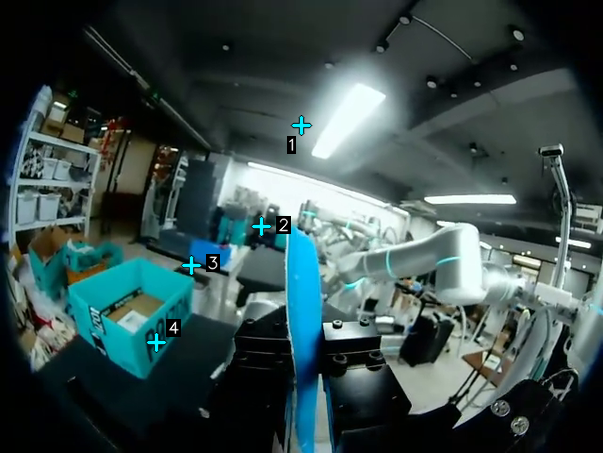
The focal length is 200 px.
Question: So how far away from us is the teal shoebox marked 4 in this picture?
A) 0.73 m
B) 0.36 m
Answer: B

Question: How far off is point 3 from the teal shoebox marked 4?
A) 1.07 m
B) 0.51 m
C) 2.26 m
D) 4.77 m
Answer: A

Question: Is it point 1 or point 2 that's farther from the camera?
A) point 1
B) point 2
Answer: B

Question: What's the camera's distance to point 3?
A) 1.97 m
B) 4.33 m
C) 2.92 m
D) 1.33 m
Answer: D

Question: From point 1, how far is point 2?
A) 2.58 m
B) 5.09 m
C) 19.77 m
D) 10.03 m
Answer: A

